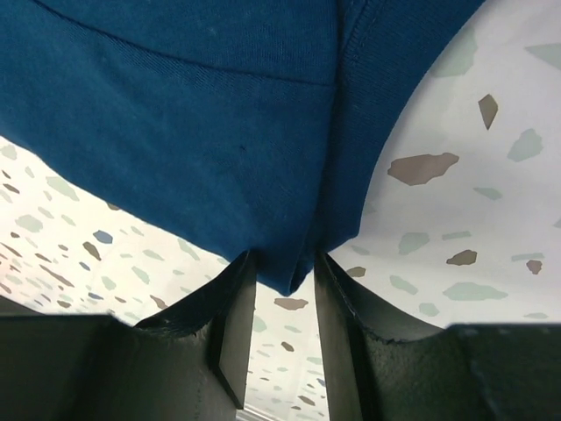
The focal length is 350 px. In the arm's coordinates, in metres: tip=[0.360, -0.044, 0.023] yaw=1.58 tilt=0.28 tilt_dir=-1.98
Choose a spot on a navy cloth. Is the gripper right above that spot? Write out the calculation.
Navy cloth: at (232, 122)
Where the gripper would land: (284, 257)
Gap right in the picture ≈ -0.019 m
Gap up in the picture ≈ 0.057 m
Picture right, in the arm's axes = (cos(yaw), sin(yaw)) = (cos(1.58), sin(1.58)) = (-0.009, 1.000)
Picture up, in the arm's axes = (-sin(yaw), cos(yaw)) = (-1.000, -0.009)
Move = gap right × picture right + gap up × picture up = -0.019 × (-0.009, 1.000) + 0.057 × (-1.000, -0.009) = (-0.057, -0.020) m
Goal = tip + move = (0.360, -0.044) + (-0.057, -0.020) = (0.303, -0.064) m
Distance to move = √((-0.057)² + (-0.020)²) = 0.060 m
Lined up (within 0.02 m)? 0.060 ≥ 0.02, so no
